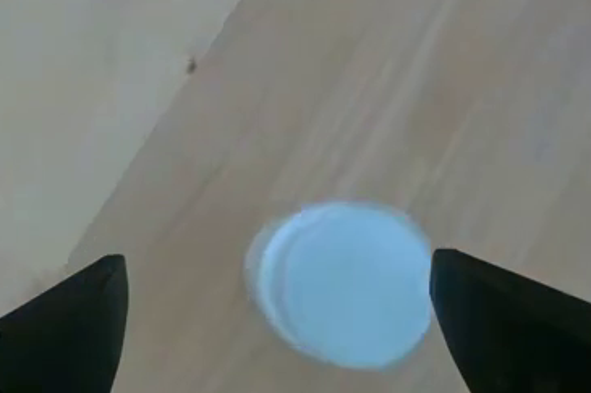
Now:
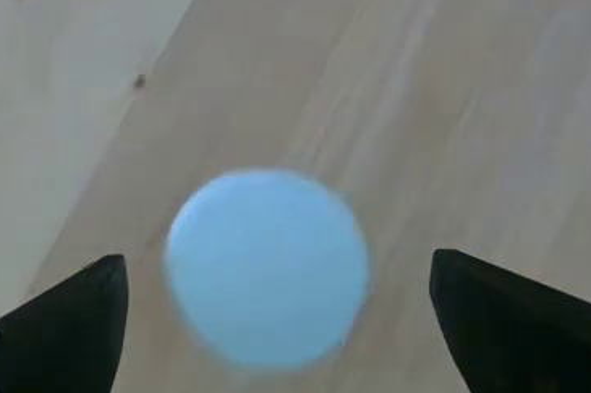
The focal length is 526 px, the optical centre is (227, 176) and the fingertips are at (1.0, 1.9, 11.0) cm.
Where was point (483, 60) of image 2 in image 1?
[488, 65]
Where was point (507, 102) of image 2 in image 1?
[507, 103]
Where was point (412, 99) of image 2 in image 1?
[423, 95]
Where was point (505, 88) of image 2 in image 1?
[506, 90]
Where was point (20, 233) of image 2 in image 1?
[79, 188]
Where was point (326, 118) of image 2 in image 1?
[346, 107]
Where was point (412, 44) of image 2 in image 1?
[426, 48]
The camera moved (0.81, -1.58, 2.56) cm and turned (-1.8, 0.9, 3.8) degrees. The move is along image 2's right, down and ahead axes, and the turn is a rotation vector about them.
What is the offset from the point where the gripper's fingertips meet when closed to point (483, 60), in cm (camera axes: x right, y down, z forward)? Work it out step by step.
Same point in image 1: (488, 65)
Lens distortion: small
With the camera's turn undone = (488, 65) rotated by (1.8, -0.9, -3.8) degrees = (471, 32)
Shift in y = 32 - 60 = -28 px
Pixels from centre = 32 - 176 = -144 px
Depth = (focal length * move down - pixels from centre * move ahead) / shift = (526 * (-1.58) - (-144) * 2.56) / (-28) = (-831.08 - (-368.64)) / (-28) = -462.44 / (-28) = 16.5 cm
Right of the camera = (x - centre x) * depth / focal length = (483 - 227) * 16.5 / 526 = 8.0 cm
Down from the camera = (y - centre y) * depth / focal length = (60 - 176) * 16.5 / 526 = -3.6 cm
From the fingertips = (right, down, depth) - fingertips = (8.0, -3.6, 16.5) - (1.0, 1.9, 11.0) = (7.0, -5.5, 5.5) cm
Would closing now pinch that exact spot? no
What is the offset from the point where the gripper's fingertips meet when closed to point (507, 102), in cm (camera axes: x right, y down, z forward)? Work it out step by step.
Same point in image 1: (507, 103)
Lens distortion: small
With the camera's turn undone = (507, 103) rotated by (1.8, -0.9, -3.8) degrees = (492, 69)
Shift in y = 69 - 102 = -33 px
Pixels from centre = 69 - 176 = -107 px
Depth = (focal length * move down - pixels from centre * move ahead) / shift = (526 * (-1.58) - (-107) * 2.56) / (-33) = (-831.08 - (-273.92)) / (-33) = -557.16 / (-33) = 16.9 cm
Right of the camera = (x - centre x) * depth / focal length = (507 - 227) * 16.9 / 526 = 9.0 cm
Down from the camera = (y - centre y) * depth / focal length = (102 - 176) * 16.9 / 526 = -2.4 cm
From the fingertips = (right, down, depth) - fingertips = (9.0, -2.4, 16.9) - (1.0, 1.9, 11.0) = (8.0, -4.3, 5.9) cm
Would closing now pinch that exact spot? no
